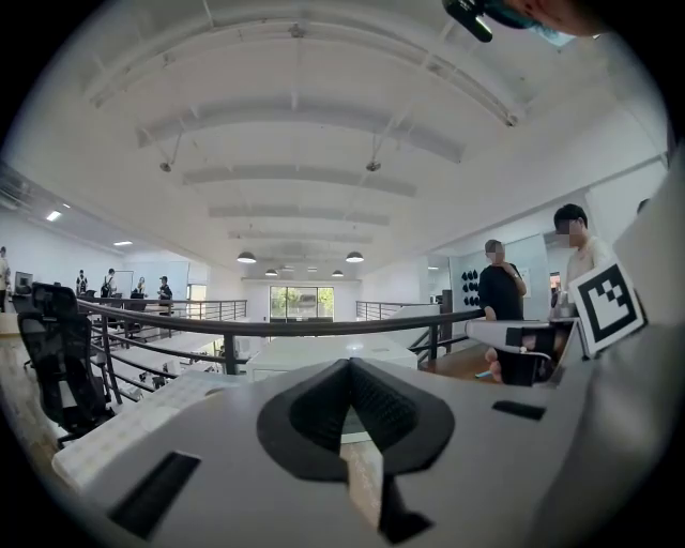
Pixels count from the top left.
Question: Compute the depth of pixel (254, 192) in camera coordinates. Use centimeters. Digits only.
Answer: 345.8

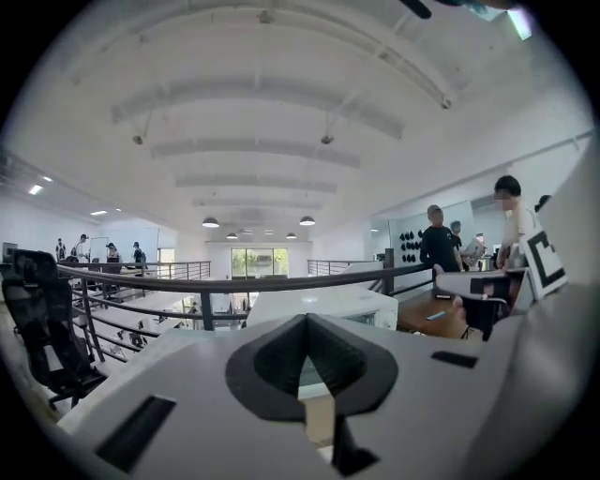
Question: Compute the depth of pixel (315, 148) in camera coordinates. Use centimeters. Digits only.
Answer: 310.6

